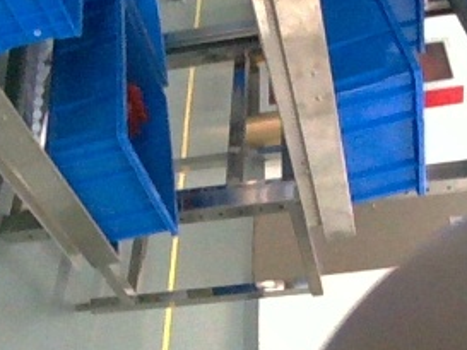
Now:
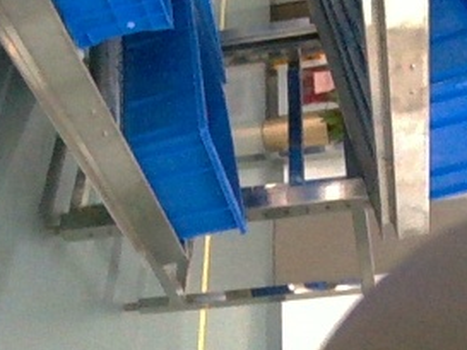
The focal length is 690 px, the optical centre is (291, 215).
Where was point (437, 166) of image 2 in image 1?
[356, 169]
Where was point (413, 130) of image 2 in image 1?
[324, 135]
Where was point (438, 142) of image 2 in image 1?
[356, 145]
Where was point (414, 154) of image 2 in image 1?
[330, 158]
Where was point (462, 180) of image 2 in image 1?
[384, 182]
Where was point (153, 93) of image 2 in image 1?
[77, 98]
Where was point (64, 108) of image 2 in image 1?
out of view
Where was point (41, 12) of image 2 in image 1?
out of view
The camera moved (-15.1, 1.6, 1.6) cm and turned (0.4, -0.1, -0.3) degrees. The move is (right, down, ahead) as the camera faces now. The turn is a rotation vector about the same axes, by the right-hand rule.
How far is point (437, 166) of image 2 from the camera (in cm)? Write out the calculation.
In image 1: (356, 169)
Lens distortion: small
Without the rotation = (356, 169) rotated by (-0.4, 0.1, 0.3) degrees = (357, 174)
Parallax in x = 357 − 437 = -80 px
Pixels from centre = 357 − 291 = 66 px
Depth = (focal length × move right − pixels from centre × move ahead) / parallax = (690 × (-15.1) − 66 × 1.6) / (-80) = (-10419 − 105.6) / (-80) = -10524.6 / (-80) = 131.6 cm
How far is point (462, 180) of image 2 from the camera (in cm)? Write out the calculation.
In image 1: (384, 182)
Lens distortion: small
Without the rotation = (384, 182) rotated by (-0.4, 0.1, 0.3) degrees = (385, 187)
Parallax in x = 385 − 462 = -77 px
Pixels from centre = 385 − 291 = 94 px
Depth = (focal length × move right − pixels from centre × move ahead) / parallax = (690 × (-15.1) − 94 × 1.6) / (-77) = (-10419 − 150.4) / (-77) = -10569.4 / (-77) = 137.3 cm
